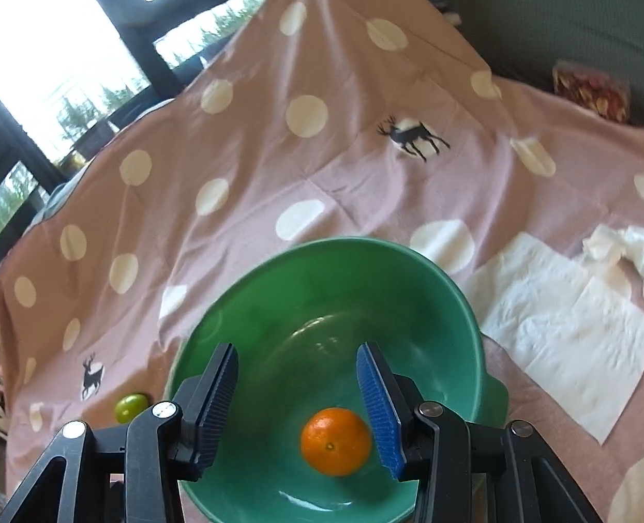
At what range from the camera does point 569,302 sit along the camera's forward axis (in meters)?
0.197

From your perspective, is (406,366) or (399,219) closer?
(406,366)

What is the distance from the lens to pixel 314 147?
45.2 cm

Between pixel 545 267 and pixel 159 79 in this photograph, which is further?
pixel 159 79

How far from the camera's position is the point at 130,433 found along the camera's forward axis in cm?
6.0

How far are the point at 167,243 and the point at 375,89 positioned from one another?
39.3 cm

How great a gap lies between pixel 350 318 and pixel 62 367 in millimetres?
533

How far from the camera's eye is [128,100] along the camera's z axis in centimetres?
94.9

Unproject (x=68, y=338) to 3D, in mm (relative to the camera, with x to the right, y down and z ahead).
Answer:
(-483, 148, 457)

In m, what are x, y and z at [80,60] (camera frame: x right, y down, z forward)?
(-0.868, -0.758, 0.744)

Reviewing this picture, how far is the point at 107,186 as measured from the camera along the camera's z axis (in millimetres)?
480

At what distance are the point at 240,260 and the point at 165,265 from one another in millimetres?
143

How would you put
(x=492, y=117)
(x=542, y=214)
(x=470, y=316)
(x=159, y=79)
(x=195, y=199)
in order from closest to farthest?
(x=470, y=316) → (x=542, y=214) → (x=492, y=117) → (x=195, y=199) → (x=159, y=79)

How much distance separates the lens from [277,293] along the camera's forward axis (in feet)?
0.842

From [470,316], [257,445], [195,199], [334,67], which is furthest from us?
[195,199]

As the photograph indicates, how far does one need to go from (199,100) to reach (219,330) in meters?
0.448

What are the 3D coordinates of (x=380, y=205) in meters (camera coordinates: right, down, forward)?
(0.066, -0.062, 0.351)

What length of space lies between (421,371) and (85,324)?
21.95 inches

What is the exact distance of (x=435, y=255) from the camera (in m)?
0.279

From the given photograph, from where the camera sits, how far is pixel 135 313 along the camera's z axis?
15.96 inches

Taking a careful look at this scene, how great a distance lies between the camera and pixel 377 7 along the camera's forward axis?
379 mm

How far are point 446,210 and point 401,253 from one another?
149 millimetres
